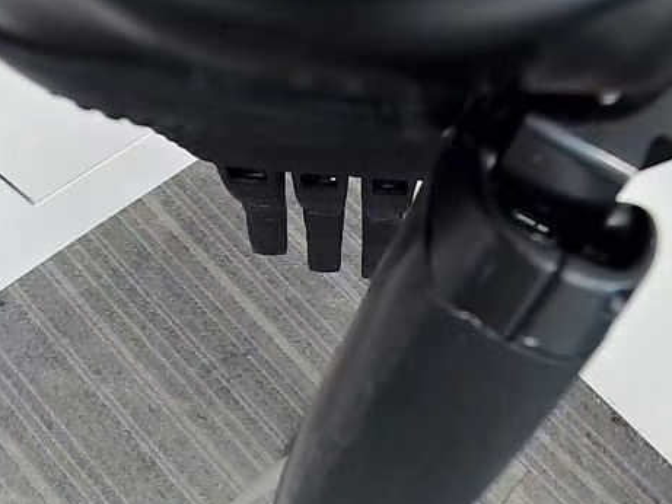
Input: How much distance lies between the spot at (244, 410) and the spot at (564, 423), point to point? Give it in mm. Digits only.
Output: 426
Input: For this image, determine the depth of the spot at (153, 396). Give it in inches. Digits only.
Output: 23.6
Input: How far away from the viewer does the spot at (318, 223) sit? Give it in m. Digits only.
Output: 0.150
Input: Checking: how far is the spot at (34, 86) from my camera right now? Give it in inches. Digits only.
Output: 18.8
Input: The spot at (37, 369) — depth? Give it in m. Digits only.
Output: 0.614
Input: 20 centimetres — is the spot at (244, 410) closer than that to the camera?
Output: no
